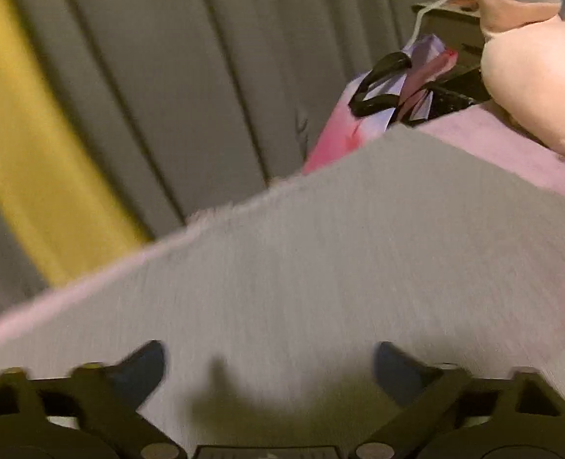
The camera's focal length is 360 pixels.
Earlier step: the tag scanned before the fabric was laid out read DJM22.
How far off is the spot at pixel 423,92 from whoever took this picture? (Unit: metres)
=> 0.694
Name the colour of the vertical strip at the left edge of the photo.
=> Yellow
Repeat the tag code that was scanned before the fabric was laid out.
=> DJM22
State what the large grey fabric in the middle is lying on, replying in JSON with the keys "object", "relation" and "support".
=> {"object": "large grey fabric", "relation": "on", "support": "pink surface"}
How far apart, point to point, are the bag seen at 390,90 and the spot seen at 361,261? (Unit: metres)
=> 0.577
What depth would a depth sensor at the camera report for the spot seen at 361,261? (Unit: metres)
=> 0.255
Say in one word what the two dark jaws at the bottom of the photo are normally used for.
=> Gripping
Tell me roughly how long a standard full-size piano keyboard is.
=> A standard full-size piano keyboard is about 1.2 metres long.
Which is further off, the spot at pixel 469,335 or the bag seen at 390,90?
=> bag seen at 390,90
